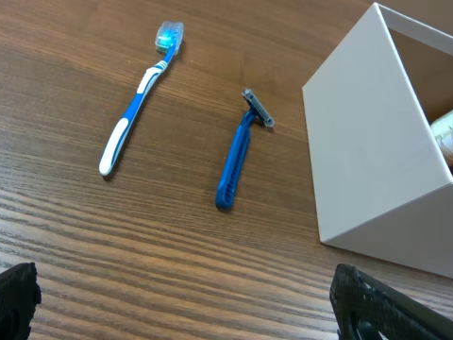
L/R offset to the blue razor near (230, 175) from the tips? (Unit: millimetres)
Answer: 35 mm right, more or less.
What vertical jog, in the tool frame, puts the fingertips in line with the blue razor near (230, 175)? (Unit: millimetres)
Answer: Go 34 mm down.
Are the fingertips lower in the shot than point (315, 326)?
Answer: No.
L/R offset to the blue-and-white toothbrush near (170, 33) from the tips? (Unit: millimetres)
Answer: 16 mm left, more or less.
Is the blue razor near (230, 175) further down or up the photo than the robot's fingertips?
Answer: In the photo, the blue razor near (230, 175) appears further up.
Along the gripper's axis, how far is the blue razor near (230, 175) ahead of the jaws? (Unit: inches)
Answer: The blue razor near (230, 175) is 5.5 in ahead.
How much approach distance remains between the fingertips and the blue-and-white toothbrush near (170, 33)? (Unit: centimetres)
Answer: That'd be 25.9 cm.
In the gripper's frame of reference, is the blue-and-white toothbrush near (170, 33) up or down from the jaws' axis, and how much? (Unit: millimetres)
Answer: Move the gripper 61 mm up.
